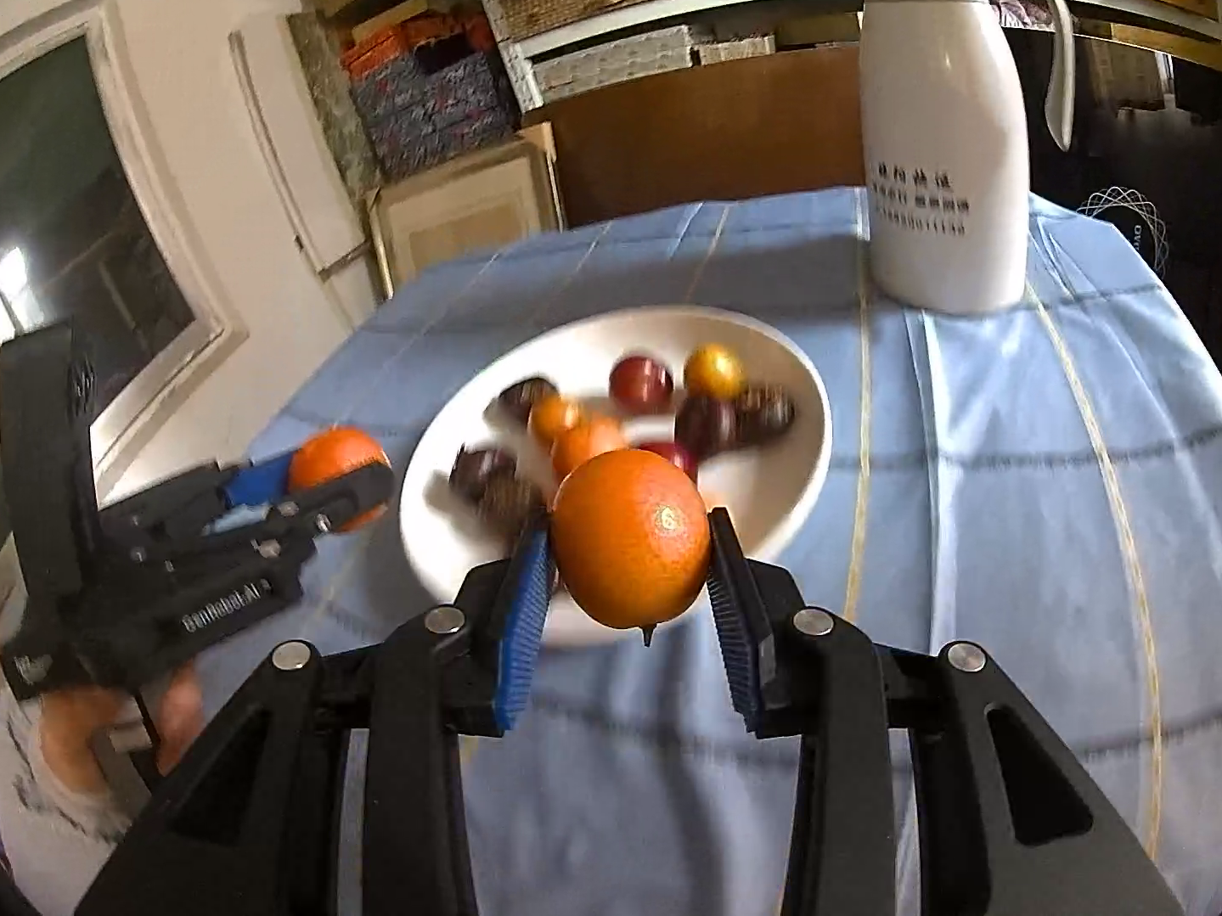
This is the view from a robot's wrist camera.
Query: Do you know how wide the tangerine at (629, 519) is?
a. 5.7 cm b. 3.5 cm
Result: b
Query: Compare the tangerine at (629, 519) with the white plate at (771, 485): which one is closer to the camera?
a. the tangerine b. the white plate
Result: a
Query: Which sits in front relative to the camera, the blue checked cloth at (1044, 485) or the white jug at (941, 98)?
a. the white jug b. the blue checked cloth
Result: b
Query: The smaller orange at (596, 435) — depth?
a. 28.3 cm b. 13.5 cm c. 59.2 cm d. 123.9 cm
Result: a
